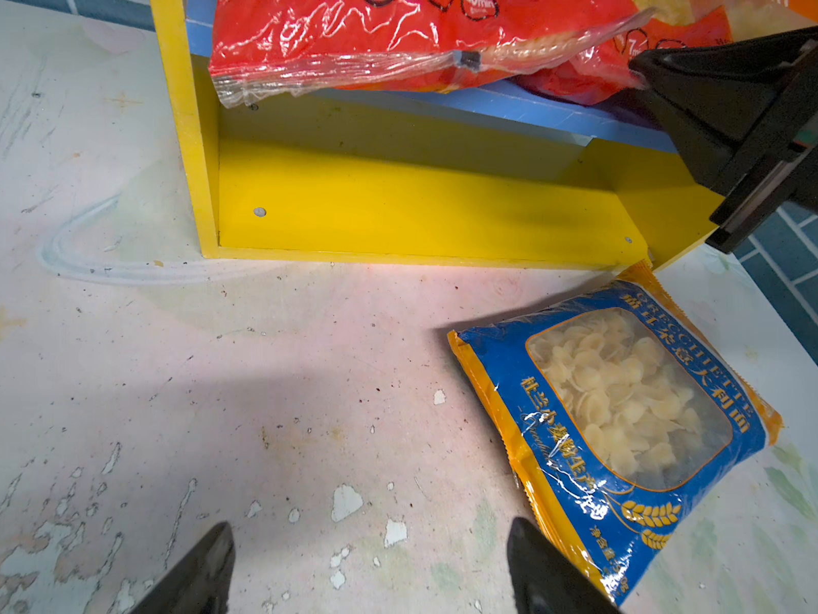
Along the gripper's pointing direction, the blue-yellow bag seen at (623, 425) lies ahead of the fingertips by 12.6 cm.
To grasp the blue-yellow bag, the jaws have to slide right.
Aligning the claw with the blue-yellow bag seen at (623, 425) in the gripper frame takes 18.2 cm right and 7.3 cm down.
